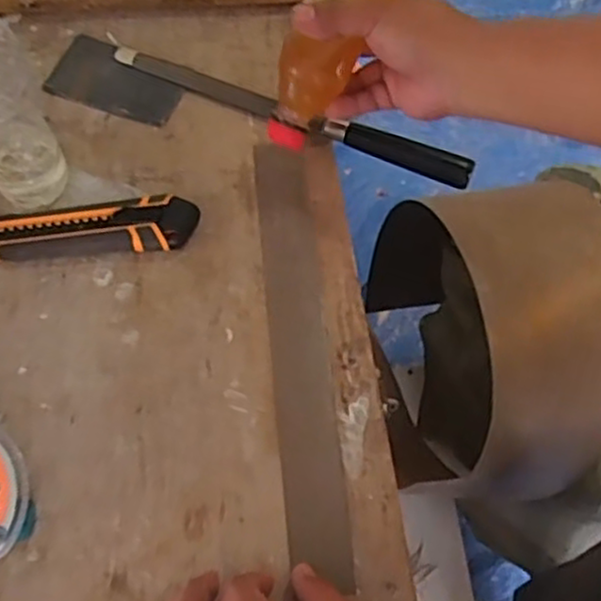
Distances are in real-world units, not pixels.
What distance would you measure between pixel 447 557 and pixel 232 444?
0.66 meters

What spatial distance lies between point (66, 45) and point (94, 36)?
0.109 ft

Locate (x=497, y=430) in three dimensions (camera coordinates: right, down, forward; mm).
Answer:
(184, 121, 676)

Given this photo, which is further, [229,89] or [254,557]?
[229,89]

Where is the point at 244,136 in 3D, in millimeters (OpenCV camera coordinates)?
(-48, -139, 614)

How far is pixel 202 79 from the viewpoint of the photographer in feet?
2.09

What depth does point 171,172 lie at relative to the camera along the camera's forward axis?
59.6 centimetres

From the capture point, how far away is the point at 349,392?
0.52 meters

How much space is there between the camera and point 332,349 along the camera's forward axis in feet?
1.74

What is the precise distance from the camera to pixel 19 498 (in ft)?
1.38

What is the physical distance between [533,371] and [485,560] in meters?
0.59

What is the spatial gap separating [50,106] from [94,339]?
0.741ft

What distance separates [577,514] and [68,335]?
0.63 metres

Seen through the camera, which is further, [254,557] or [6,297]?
[6,297]

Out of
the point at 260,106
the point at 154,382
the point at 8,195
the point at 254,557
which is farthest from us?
the point at 260,106

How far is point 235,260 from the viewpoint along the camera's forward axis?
559 mm

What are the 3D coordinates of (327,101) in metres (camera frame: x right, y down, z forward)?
(0.020, -0.147, 0.536)

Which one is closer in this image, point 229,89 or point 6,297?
point 6,297

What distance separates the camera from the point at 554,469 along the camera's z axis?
2.481ft

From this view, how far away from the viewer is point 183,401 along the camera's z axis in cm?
50.7

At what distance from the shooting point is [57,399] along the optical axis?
0.50 meters

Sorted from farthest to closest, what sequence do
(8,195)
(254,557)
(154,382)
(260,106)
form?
(260,106) → (8,195) → (154,382) → (254,557)

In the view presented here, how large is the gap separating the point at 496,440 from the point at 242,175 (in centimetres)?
34.2
